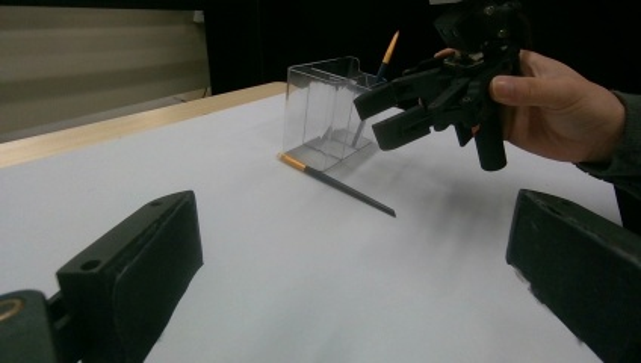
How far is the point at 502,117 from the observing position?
29.5cm

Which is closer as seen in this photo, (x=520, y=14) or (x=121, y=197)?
(x=520, y=14)

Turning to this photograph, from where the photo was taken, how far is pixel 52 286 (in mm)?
203

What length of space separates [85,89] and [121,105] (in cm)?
16.1

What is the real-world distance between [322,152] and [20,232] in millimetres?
260

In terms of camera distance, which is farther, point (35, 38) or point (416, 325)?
point (35, 38)

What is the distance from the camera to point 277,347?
0.619ft

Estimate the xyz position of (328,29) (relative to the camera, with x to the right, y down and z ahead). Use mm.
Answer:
(29, -550, 1182)

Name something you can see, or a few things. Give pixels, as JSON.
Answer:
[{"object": "clear square box", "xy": [328, 114]}, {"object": "orange-tipped pencil", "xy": [389, 49]}]

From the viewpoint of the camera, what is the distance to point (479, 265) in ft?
0.887

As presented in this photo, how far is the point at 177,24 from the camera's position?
5.071 ft

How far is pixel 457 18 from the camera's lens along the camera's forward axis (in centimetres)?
24.2

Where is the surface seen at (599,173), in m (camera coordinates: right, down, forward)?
(0.232, -0.007, 0.270)

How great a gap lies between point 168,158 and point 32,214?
0.125m

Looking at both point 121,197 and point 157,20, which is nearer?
point 121,197

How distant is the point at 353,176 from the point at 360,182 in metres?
0.013

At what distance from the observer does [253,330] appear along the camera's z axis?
196 millimetres

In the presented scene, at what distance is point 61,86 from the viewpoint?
4.114 ft
